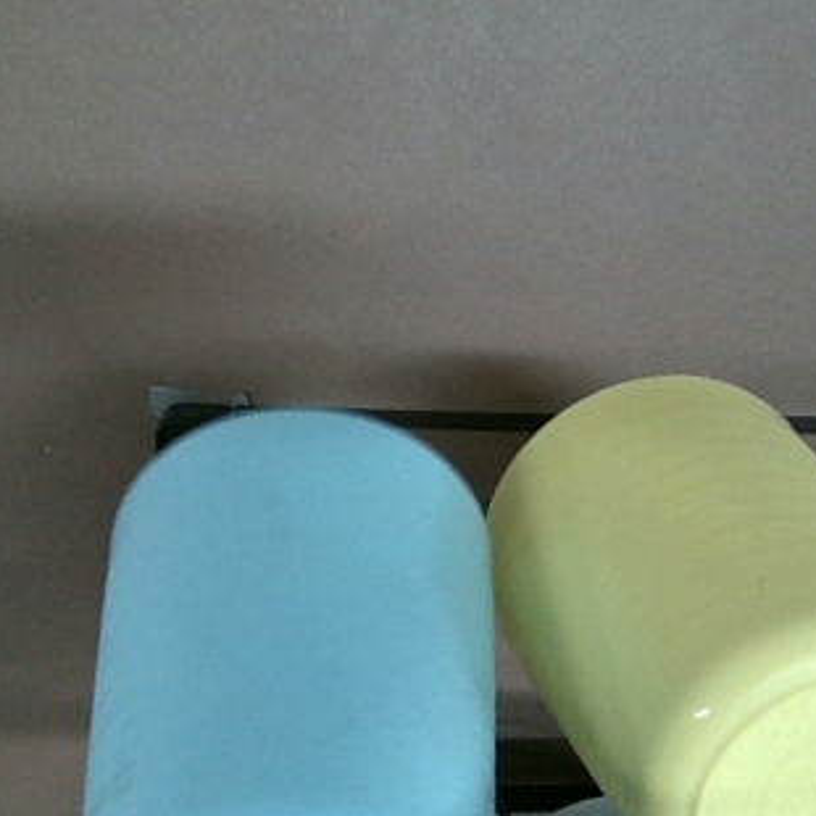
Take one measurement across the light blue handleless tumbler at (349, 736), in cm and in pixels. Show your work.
Real size ≈ 6.0 cm
Endpoints: (90, 729), (492, 741)
Size in pixels = √((492 - 90)² + (741 - 729)²) = 402 px
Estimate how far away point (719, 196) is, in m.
0.276
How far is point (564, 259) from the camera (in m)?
0.279
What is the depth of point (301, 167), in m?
0.266
